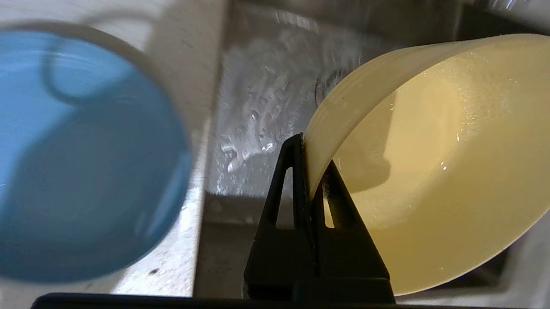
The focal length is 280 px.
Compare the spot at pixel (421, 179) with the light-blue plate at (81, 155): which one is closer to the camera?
The spot at pixel (421, 179), I think.
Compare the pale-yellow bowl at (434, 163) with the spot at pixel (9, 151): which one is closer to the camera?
The pale-yellow bowl at (434, 163), I think.
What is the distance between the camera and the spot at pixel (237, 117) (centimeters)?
29.0 centimeters, roughly.
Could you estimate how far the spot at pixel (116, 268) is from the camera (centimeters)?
The spot at pixel (116, 268) sits about 26.2 centimeters away.
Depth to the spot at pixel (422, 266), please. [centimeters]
The camera is 15.0 centimeters from the spot at pixel (422, 266).
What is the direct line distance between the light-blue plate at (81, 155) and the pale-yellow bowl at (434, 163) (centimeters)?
It comes to 27.3 centimeters.
